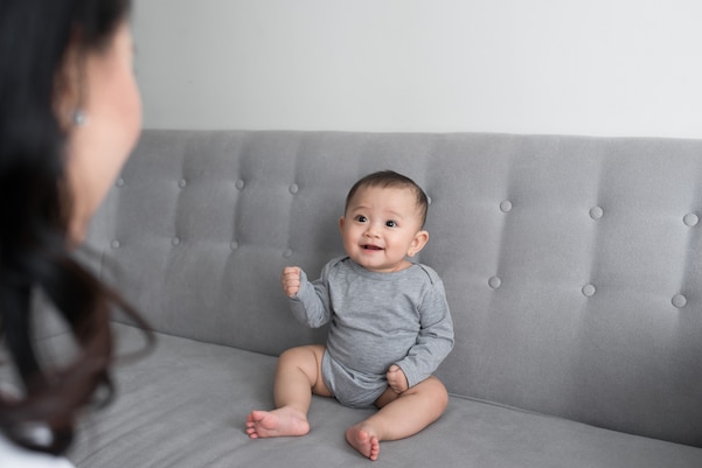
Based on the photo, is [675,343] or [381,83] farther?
[381,83]

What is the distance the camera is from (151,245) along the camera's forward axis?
2116 millimetres

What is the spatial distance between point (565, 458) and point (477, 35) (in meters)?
1.11

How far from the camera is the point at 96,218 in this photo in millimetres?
2197

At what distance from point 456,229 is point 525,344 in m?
0.32

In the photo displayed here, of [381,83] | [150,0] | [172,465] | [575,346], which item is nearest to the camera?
[172,465]

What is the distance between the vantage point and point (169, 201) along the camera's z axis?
83.1 inches

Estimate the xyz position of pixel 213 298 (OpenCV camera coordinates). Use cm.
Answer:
(-40, 19, 197)

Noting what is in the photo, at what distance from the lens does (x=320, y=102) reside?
6.97 feet

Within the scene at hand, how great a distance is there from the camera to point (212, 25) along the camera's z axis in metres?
2.35

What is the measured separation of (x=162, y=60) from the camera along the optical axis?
8.18 feet

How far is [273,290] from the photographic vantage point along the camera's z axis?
187cm

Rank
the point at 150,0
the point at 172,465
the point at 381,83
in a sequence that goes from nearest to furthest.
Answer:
the point at 172,465
the point at 381,83
the point at 150,0

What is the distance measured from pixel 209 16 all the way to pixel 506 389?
1611 mm

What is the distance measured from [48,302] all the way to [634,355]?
127 centimetres

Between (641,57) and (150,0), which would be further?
(150,0)

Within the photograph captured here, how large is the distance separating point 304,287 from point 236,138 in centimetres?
62

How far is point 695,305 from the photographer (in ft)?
4.66

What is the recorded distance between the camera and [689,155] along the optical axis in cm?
146

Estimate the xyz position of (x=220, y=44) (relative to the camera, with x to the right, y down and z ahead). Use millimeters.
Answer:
(-454, -657, 2338)

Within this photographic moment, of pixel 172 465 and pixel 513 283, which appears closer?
pixel 172 465

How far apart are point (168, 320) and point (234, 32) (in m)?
1.00

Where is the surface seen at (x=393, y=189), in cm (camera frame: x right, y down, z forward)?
(10, -11, 162)
